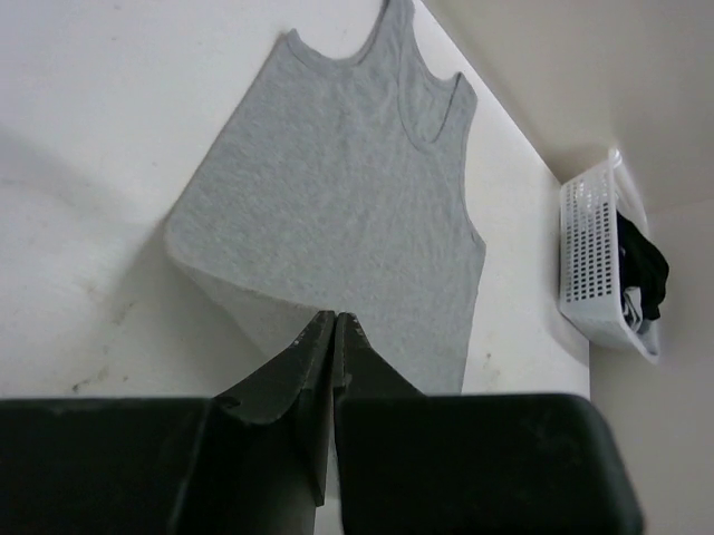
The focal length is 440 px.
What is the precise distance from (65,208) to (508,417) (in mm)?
291

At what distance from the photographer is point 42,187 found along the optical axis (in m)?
0.249

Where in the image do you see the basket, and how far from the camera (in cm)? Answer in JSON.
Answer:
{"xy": [585, 251], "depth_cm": 74.7}

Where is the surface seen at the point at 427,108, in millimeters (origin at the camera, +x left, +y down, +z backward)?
(-101, -212, -555)

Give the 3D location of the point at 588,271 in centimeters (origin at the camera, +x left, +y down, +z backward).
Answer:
(-40.2, -0.4, -72.5)

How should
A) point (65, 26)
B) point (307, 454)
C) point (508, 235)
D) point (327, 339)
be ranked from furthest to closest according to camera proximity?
point (508, 235), point (65, 26), point (327, 339), point (307, 454)

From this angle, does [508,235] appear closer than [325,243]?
No

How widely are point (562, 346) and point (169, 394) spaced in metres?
0.675

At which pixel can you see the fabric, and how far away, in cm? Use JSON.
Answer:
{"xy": [335, 190], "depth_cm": 41.5}

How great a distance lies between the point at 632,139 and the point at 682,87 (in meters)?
0.122

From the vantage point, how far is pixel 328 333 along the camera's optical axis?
0.389ft

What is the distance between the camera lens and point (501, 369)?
0.587m

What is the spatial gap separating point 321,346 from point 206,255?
9.00 inches

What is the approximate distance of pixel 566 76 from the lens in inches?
26.91

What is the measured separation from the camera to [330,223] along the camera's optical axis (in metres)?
0.405

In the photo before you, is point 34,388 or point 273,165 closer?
point 34,388

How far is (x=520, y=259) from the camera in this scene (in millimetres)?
678

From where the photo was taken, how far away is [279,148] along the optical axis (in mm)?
376

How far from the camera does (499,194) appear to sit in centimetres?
66.1
